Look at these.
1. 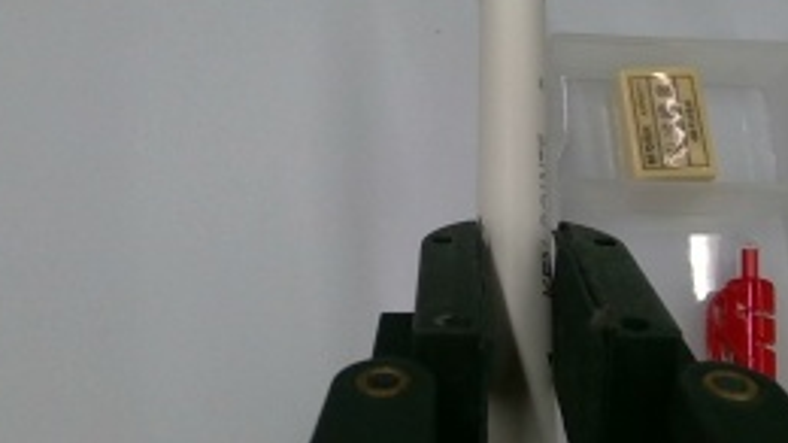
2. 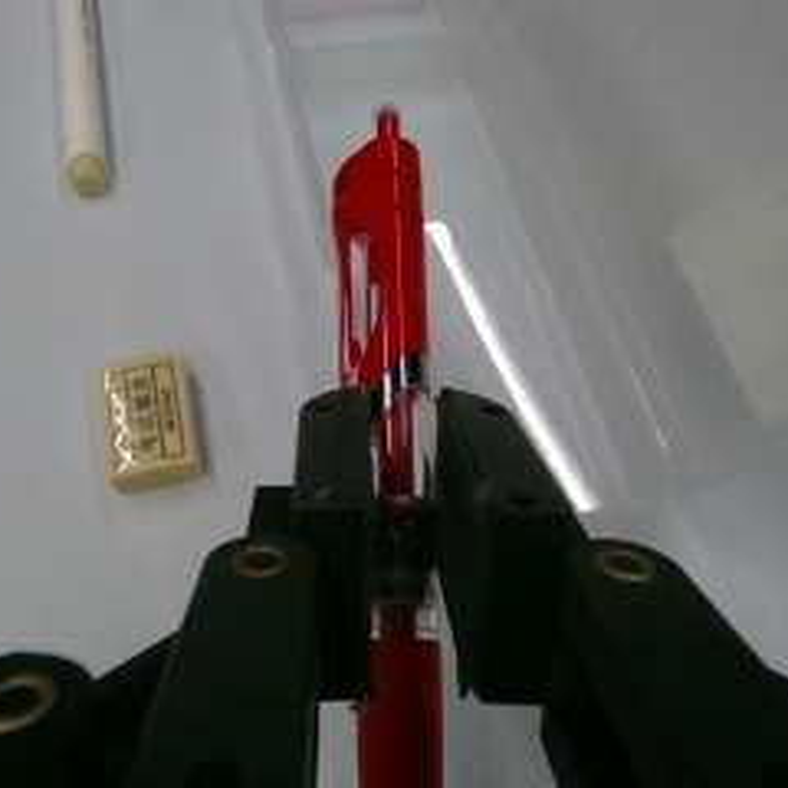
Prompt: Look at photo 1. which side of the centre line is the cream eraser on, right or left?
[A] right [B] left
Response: A

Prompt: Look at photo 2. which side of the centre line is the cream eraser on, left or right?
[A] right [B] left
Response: B

